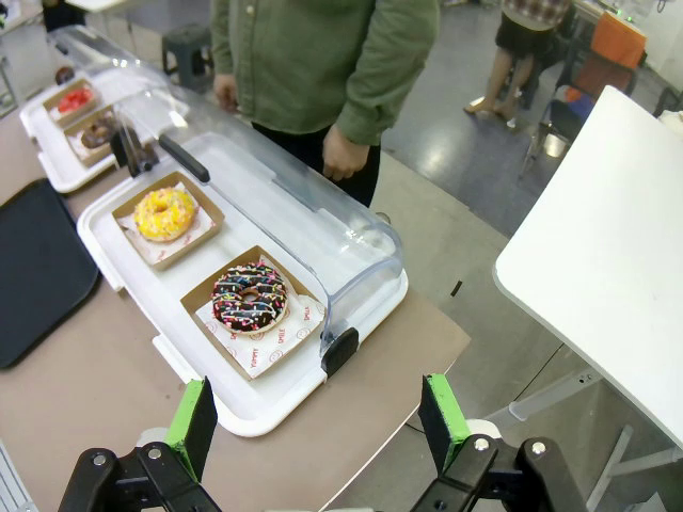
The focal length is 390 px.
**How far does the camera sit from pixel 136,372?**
43.0 cm

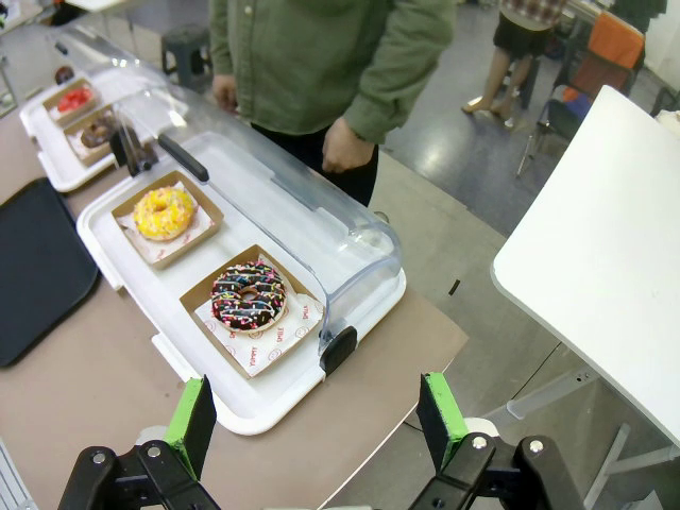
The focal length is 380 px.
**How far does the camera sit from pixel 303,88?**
64.7 cm

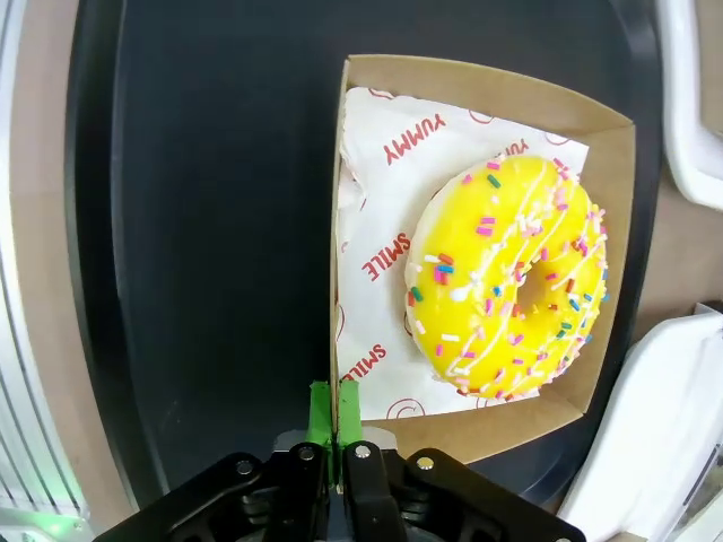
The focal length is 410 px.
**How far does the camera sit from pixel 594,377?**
16.2 cm

